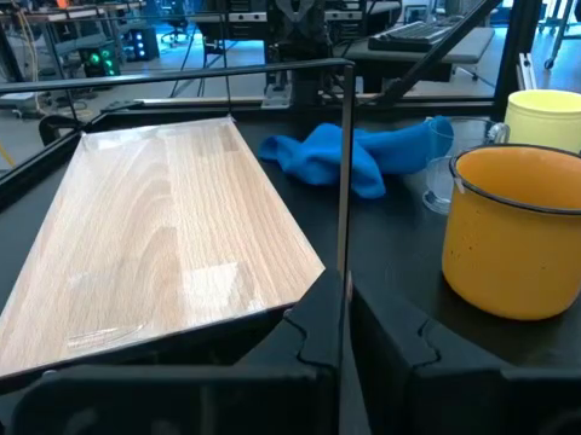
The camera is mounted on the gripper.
lateral correction for the yellow mug at x=552, y=116: right
remaining gripper advance to the yellow mug at x=552, y=116 (cm): 33
